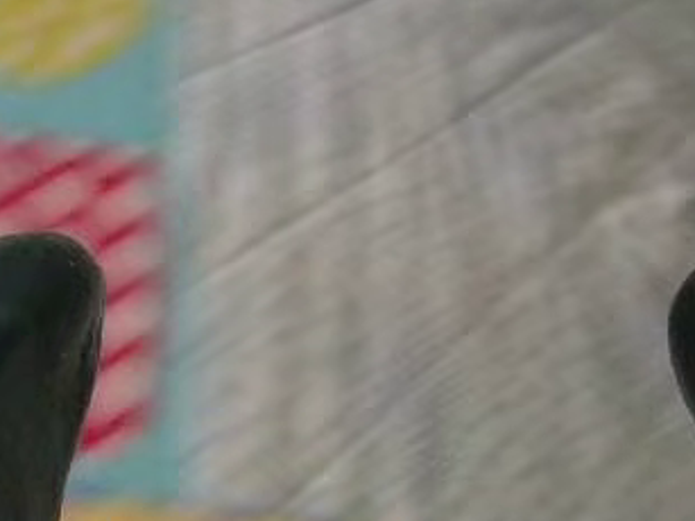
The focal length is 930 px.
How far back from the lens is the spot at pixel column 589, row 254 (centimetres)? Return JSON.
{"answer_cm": 52.8}
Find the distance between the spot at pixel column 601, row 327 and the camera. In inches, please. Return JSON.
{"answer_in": 19.6}
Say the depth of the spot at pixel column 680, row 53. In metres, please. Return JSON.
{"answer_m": 0.692}
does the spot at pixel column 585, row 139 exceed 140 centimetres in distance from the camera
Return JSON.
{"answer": false}
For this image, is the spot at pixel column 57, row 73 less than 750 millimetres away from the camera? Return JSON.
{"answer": true}
